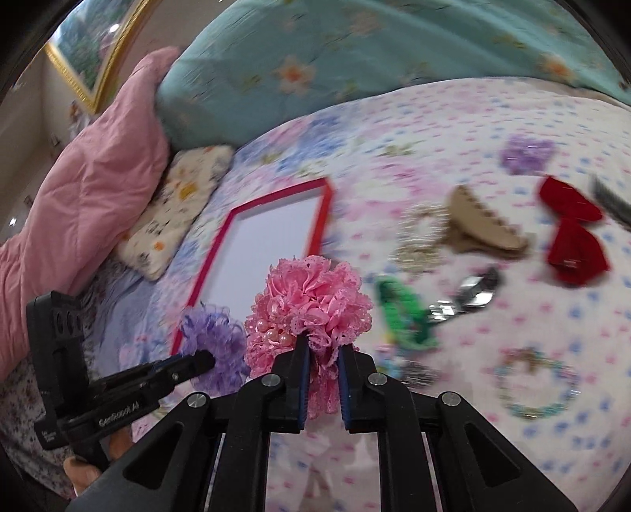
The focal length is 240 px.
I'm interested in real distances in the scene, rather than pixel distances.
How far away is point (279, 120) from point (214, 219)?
0.950ft

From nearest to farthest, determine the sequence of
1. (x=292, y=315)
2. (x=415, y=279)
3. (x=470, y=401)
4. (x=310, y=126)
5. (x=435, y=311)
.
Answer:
(x=292, y=315)
(x=470, y=401)
(x=435, y=311)
(x=415, y=279)
(x=310, y=126)

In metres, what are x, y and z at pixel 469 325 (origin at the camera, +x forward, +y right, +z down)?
(0.170, 0.123, 0.046)

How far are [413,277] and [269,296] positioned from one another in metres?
0.152

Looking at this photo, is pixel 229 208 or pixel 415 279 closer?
pixel 415 279

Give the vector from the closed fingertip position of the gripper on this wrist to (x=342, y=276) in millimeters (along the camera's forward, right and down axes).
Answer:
(-5, 10, -33)

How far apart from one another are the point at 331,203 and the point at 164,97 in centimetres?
67.1

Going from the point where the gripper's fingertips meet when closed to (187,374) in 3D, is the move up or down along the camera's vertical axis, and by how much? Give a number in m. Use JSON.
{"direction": "down", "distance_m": 0.043}

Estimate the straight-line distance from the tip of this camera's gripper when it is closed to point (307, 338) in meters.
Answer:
0.026

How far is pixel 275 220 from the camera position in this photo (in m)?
0.380

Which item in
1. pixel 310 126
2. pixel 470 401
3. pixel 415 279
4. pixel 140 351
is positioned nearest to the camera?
pixel 470 401

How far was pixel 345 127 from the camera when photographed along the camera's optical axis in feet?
1.368

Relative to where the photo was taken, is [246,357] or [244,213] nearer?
[246,357]

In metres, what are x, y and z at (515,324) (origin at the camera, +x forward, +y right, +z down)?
(0.140, 0.151, 0.042)

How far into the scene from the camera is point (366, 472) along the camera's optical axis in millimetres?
142

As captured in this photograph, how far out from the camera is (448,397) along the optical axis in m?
0.062

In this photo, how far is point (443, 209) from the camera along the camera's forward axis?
0.795ft

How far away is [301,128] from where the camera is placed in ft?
1.524

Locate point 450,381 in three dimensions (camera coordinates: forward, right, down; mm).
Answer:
(156, 102, 87)

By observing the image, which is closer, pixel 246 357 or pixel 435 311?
pixel 246 357

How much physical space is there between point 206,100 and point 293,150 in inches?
12.23

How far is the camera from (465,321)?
0.573 ft

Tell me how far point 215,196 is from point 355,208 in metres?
0.461

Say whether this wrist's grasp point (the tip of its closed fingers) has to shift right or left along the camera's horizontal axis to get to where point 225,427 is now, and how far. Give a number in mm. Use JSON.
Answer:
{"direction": "left", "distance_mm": 31}

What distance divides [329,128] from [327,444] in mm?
511

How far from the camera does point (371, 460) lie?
5.83 inches

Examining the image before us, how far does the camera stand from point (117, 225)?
464 mm
